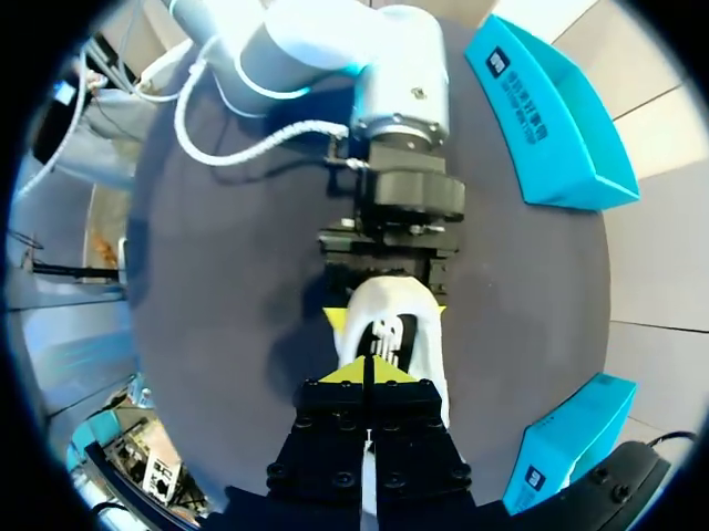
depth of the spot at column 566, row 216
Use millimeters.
About 314 millimeters.
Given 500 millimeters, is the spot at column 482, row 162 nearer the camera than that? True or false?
true
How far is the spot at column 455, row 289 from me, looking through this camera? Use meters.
0.276 meters.
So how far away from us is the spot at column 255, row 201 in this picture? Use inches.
Estimated at 9.7 inches.
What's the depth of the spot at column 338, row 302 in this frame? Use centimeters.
21.7 centimeters from the camera.
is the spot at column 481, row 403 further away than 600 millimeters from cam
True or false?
false
